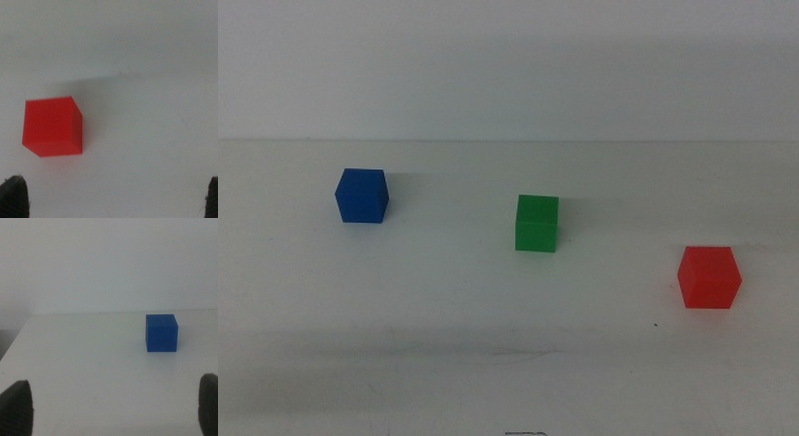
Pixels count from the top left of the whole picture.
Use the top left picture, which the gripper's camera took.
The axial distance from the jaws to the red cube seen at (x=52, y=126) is 17.3cm.
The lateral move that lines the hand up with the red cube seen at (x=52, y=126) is 5.5cm to the left.
